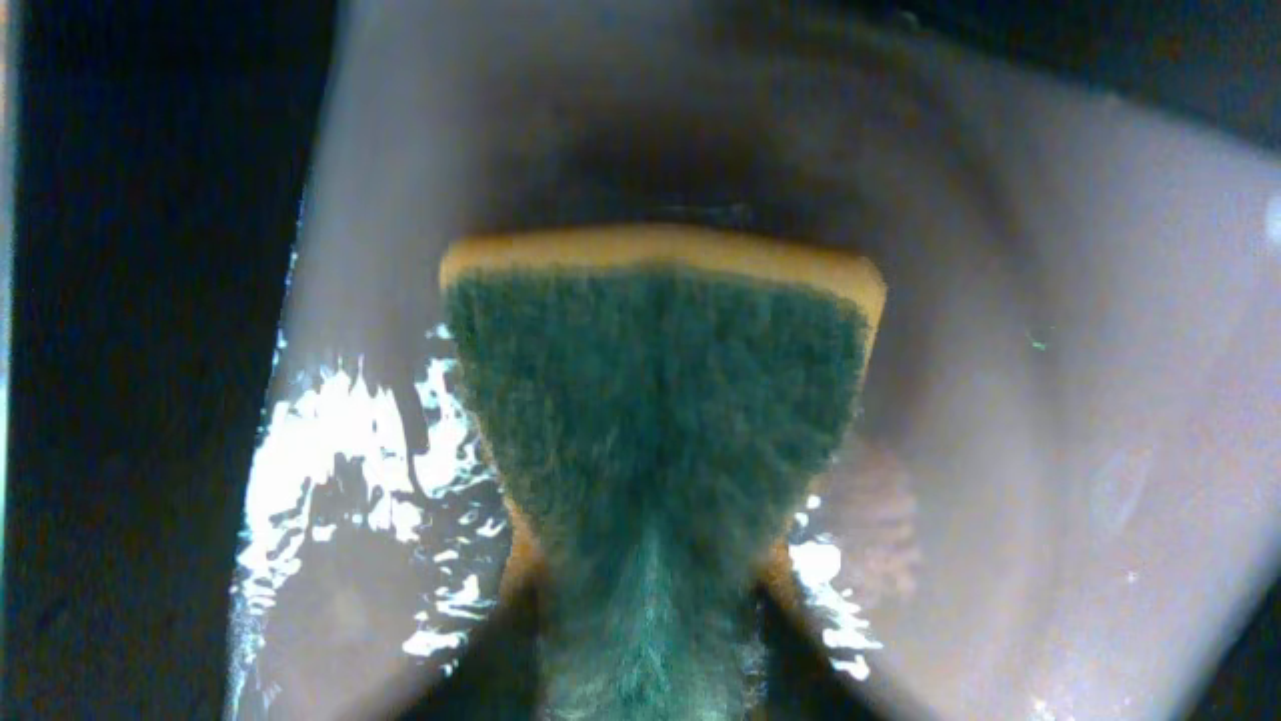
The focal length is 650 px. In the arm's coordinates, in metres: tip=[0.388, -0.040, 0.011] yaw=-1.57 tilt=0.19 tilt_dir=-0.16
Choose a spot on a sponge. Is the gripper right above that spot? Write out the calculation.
Sponge: pixel (665, 341)
Where the gripper would land: (639, 591)
Gap right in the image: about 0.002 m
Gap up in the image: about 0.040 m
Image right, in the arm's axes = (cos(yaw), sin(yaw)) = (cos(-1.57), sin(-1.57)) = (0.001, -1.000)
Image up, in the arm's axes = (-sin(yaw), cos(yaw)) = (1.000, 0.001)
Move = gap right * image right + gap up * image up = 0.002 * (0.001, -1.000) + 0.040 * (1.000, 0.001) = (0.040, -0.002) m
New position = tip + move = (0.388, -0.040) + (0.040, -0.002) = (0.428, -0.042) m
Length of the move = sqrt(0.040^2 + (-0.002)^2) = 0.040 m
Lined up (within 0.02 m)? 0.040 >= 0.02, so no
